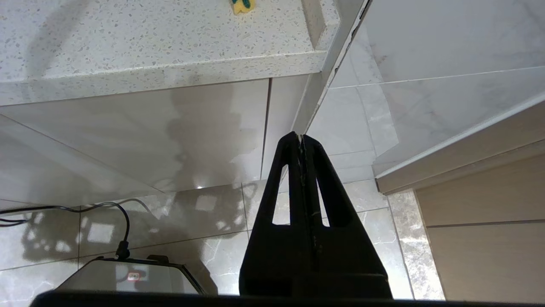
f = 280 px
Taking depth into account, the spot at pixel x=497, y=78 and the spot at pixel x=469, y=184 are 51.7 cm apart.
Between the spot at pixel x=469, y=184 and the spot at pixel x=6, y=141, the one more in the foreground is the spot at pixel x=6, y=141.
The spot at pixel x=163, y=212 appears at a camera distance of 102.7 cm.
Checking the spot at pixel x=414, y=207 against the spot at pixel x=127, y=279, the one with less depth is the spot at pixel x=127, y=279.
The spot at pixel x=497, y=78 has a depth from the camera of 40.0 cm.
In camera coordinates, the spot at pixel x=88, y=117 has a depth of 37.7 cm.
